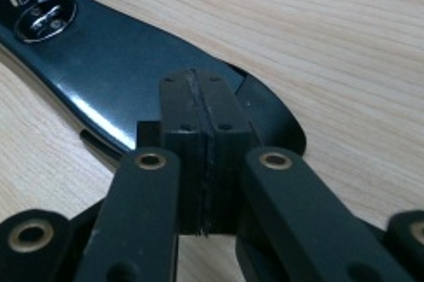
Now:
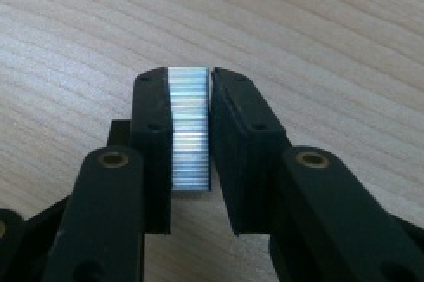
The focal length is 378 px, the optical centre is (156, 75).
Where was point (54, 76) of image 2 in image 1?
out of view
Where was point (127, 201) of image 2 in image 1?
on the gripper
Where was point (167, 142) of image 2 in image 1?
on the gripper
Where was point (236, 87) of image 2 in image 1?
on the gripper
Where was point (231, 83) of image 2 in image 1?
on the gripper
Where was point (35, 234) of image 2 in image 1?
on the gripper
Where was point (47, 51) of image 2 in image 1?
out of view
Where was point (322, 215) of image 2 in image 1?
on the gripper
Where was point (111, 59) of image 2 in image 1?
out of view
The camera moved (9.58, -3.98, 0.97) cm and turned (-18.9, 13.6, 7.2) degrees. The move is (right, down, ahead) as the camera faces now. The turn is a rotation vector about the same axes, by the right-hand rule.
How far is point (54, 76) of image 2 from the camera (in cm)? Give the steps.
Same point in image 1: out of view, so can't triangulate
Depth ≈ 12.3 cm
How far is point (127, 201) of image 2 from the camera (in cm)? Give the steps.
Same point in image 1: it moves with the camera, so can't triangulate
Depth ≈ 5.9 cm
